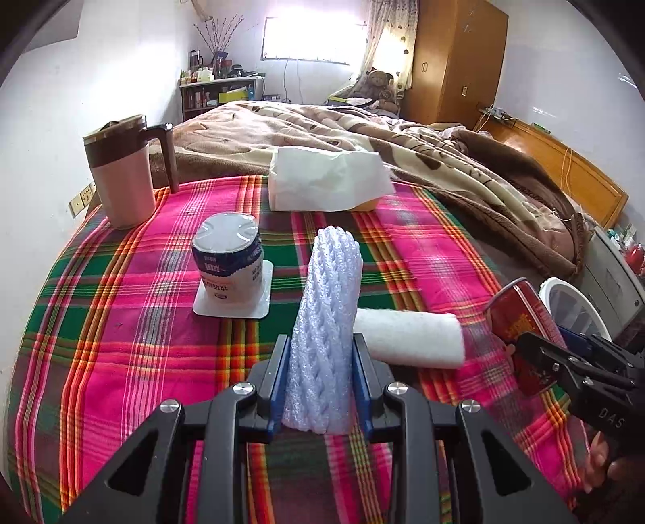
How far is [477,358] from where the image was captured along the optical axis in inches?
6.85

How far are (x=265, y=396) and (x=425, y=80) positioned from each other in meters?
2.533

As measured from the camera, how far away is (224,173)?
17.57 inches

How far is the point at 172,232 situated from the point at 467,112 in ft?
7.456

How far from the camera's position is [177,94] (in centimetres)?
145.7

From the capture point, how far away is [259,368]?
0.091m

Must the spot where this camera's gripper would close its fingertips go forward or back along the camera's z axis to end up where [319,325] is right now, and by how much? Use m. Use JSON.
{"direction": "back", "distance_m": 0.023}

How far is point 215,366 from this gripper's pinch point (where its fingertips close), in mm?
77

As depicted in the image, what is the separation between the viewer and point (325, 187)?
261mm

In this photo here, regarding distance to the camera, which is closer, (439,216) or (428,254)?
(428,254)

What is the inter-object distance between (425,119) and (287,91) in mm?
1379

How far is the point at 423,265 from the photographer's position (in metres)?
0.246

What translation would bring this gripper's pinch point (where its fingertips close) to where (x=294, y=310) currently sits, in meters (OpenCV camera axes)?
(-0.019, -0.010, 0.062)

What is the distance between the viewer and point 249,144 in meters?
0.603

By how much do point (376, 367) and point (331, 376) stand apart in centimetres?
1.8

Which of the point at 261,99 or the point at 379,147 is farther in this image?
the point at 261,99

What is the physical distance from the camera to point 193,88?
154.3 cm

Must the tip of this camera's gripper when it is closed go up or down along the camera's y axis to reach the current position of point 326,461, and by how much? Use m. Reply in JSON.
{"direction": "down", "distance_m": 0.074}

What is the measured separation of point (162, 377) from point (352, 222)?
24.9cm

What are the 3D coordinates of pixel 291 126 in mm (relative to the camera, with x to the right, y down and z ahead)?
(-107, -588, 830)

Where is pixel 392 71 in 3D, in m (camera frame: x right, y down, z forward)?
(0.735, -2.062, 1.760)

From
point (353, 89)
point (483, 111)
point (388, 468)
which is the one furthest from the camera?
point (353, 89)

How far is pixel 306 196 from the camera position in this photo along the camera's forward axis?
0.840 feet

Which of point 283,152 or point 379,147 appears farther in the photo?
point 379,147

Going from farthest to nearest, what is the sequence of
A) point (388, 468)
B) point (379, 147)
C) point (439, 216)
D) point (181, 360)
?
point (379, 147) → point (439, 216) → point (181, 360) → point (388, 468)

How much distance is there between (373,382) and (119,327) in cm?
19.8

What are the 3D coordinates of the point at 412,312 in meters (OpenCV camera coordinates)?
(0.072, 0.027, 0.182)
